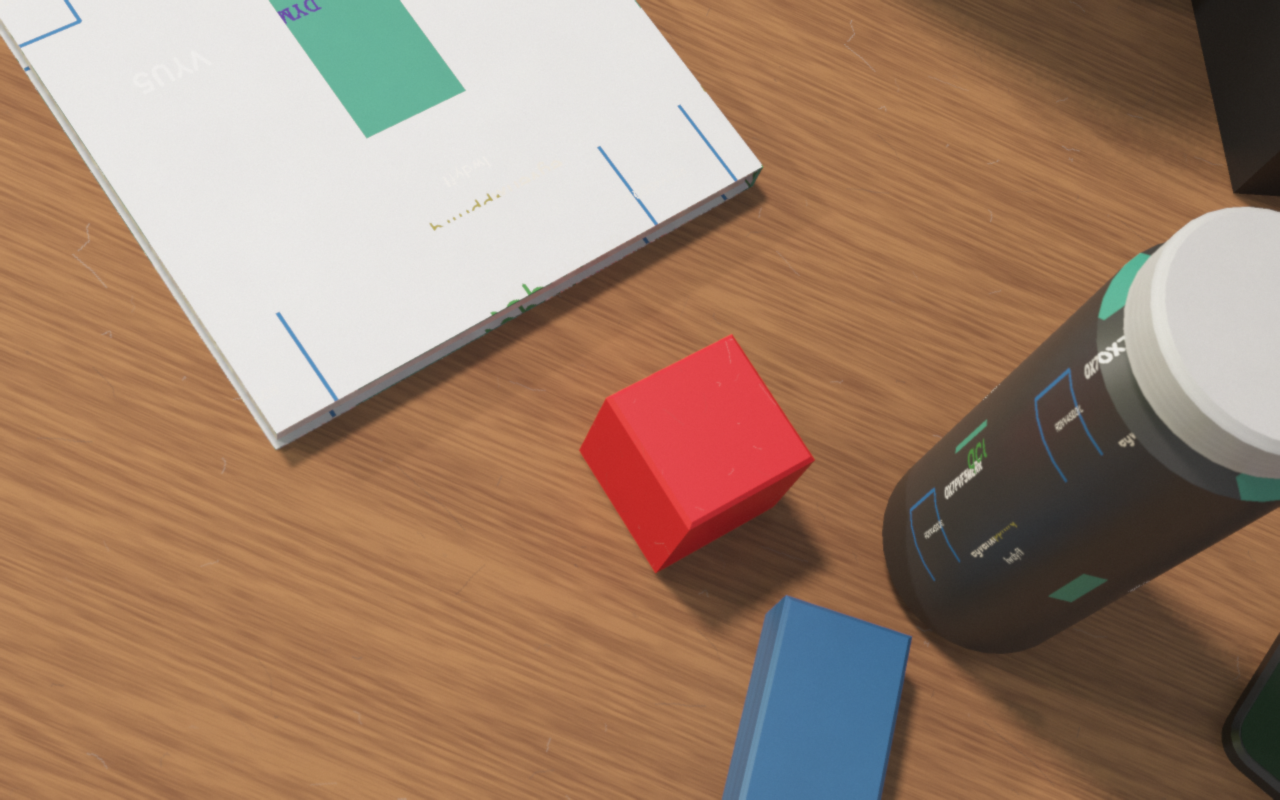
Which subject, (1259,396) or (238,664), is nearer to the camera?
(1259,396)

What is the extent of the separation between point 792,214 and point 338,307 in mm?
142

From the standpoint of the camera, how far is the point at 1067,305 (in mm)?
503

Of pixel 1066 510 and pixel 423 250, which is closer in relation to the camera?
pixel 1066 510

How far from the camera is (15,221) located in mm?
440

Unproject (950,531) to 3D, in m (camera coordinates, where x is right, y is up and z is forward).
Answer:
(0.078, -0.033, 0.411)

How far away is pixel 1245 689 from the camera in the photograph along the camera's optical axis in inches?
18.24

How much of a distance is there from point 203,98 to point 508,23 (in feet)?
0.30

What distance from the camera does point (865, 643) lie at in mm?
423

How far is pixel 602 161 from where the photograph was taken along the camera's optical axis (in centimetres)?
47.2

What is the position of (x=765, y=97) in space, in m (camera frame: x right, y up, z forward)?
(0.039, 0.093, 0.509)

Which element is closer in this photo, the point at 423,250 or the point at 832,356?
the point at 423,250

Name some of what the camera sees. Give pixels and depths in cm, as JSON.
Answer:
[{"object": "cube", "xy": [694, 452], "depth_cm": 41.3}]

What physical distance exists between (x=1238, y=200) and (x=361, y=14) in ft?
0.93

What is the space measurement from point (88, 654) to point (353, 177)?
14.5cm

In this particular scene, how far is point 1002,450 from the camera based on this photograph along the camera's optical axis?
14.97 inches

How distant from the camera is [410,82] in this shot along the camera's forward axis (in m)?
0.47

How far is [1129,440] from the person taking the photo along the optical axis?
33.4cm
